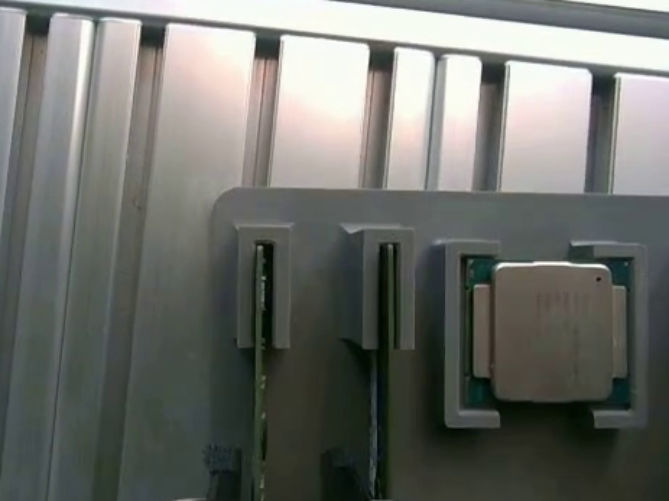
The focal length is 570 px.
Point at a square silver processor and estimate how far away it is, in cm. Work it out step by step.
Position in the image: (552, 316)
Edges: (553, 263), (553, 402)
Size in the image = 402 - 263 = 139 px
Actual size ≈ 4.3 cm
Depth = focal length · actual size / size in the image = 570 · 4.3 / 139 = 17.6 cm
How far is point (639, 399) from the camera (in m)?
0.177
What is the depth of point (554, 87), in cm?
20.0
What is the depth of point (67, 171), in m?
0.194
